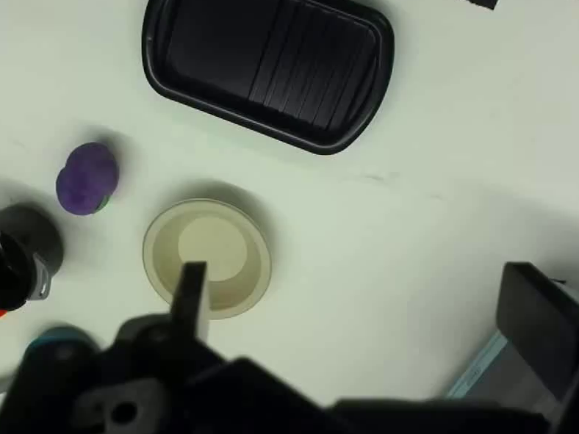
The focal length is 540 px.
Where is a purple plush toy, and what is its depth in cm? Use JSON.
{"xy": [88, 178], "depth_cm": 59.1}
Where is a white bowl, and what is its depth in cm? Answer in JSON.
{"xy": [217, 246], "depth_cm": 66.7}
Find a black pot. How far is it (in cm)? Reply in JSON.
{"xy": [4, 261], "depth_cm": 66.3}
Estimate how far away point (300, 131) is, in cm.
57.6
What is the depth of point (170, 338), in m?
0.114
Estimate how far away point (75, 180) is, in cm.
58.9
